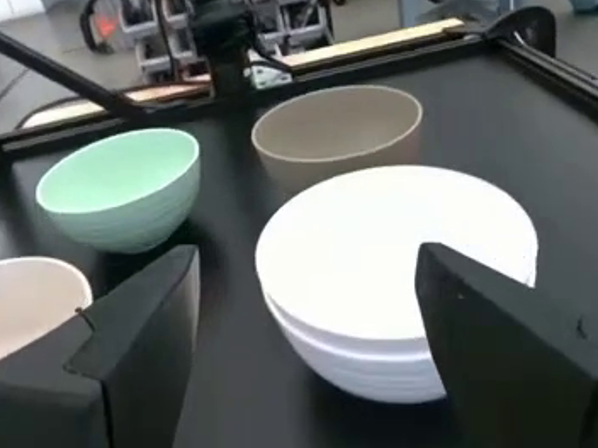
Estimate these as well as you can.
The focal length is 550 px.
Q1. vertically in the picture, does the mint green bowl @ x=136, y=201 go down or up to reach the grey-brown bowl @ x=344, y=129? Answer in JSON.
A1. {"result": "up"}

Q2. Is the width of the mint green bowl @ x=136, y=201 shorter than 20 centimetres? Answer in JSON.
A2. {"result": true}

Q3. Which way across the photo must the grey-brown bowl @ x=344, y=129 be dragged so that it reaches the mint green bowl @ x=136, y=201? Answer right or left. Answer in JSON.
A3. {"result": "left"}

